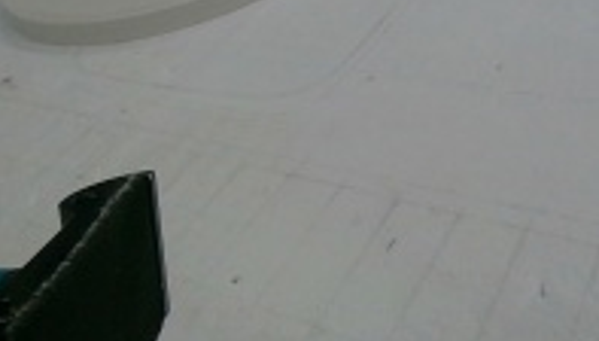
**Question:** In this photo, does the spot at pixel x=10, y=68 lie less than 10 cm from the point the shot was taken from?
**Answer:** No

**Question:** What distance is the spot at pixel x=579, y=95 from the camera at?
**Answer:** 20.9 cm

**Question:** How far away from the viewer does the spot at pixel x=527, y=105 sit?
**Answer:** 21.2 cm

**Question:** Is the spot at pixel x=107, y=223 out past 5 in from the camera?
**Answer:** No

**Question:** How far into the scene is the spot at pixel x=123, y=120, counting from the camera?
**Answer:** 26.7 cm

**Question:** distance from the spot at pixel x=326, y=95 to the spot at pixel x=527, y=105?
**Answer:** 7.2 cm

